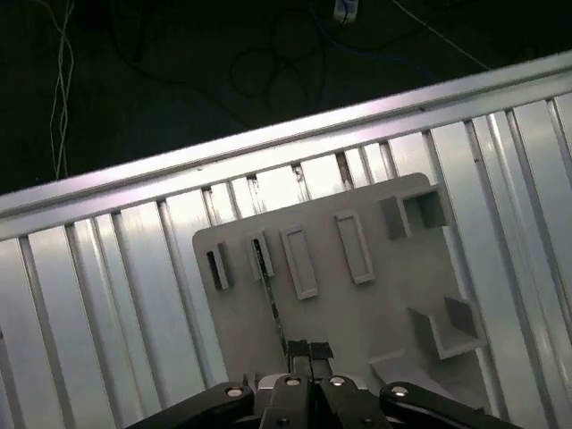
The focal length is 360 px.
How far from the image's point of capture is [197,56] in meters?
1.153

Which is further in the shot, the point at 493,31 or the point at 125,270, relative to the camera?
the point at 493,31

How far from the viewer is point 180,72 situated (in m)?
1.148

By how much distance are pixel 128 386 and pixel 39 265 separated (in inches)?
4.94

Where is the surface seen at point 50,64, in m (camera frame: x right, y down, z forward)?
(-0.763, -0.505, 1.141)

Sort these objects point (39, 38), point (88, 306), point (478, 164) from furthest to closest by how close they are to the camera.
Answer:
point (39, 38), point (478, 164), point (88, 306)

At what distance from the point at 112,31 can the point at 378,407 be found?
1379 mm

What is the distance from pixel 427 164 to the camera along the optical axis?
1.018 feet

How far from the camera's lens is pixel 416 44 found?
1182 millimetres

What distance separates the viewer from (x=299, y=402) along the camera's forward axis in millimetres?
101

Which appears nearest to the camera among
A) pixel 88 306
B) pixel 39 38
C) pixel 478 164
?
pixel 88 306

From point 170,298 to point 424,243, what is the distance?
8.67 inches

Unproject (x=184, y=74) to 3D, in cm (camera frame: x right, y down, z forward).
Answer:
(-32.6, -47.3, 114.9)

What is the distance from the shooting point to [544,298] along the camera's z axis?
30.9 cm

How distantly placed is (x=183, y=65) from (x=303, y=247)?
1067 millimetres

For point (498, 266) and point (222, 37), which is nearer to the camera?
point (498, 266)

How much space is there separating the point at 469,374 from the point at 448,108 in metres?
0.231

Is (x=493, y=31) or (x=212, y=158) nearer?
(x=212, y=158)

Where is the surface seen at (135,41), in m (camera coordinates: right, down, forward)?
(-0.488, -0.584, 1.149)

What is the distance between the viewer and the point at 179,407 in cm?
10.0

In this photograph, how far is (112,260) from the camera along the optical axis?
0.298 metres

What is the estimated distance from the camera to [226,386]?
0.111 meters

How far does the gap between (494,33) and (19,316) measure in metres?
1.486
